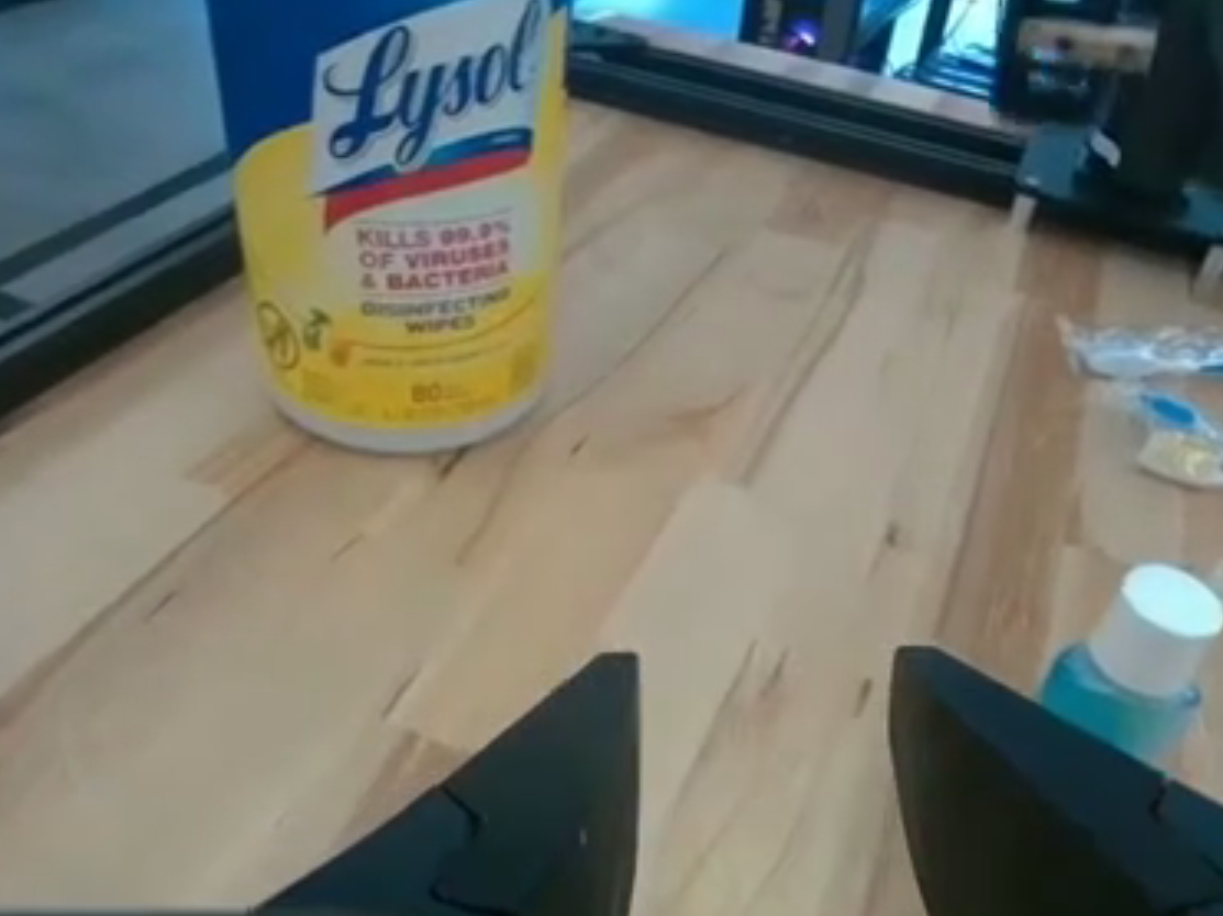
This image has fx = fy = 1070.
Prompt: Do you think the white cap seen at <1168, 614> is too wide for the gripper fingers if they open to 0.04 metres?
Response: No.

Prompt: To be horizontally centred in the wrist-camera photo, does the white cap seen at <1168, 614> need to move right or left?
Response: left

